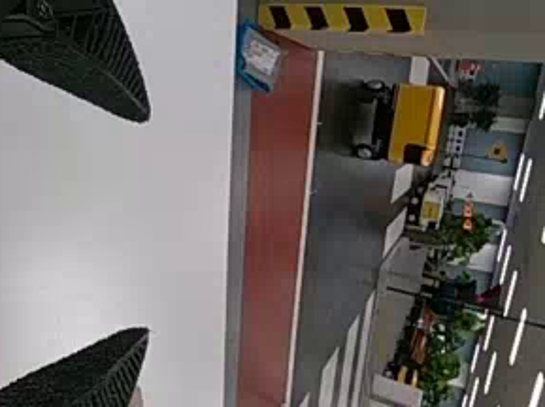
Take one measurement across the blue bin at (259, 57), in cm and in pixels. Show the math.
Actual size ≈ 24.4 cm
Opposite edges: (257, 88), (261, 34)
Size in the image = sqrt((261 - 257)^2 + (88 - 34)^2) = 54 px
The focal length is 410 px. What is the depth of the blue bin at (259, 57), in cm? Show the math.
Depth = focal length * actual size / size in the image = 410 * 24.4 / 54 = 185.3 cm
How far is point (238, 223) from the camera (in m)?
2.29
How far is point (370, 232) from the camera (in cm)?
569.7
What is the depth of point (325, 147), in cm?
339.0
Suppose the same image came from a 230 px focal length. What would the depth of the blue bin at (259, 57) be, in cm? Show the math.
Depth = focal length * actual size / size in the image = 230 * 24.4 / 54 = 103.9 cm
